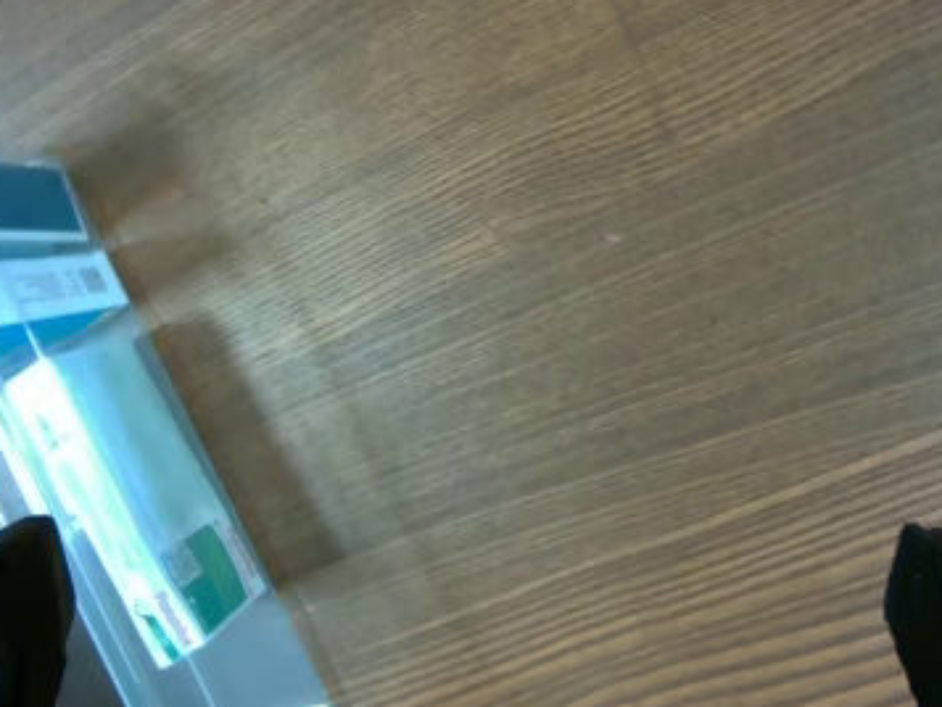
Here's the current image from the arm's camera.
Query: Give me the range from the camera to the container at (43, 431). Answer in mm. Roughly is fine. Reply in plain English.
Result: Its depth is about 303 mm.
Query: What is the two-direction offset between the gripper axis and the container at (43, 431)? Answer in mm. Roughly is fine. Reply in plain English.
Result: It's 164 mm left and 114 mm down in the gripper's frame.
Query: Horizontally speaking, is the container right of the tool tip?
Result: No
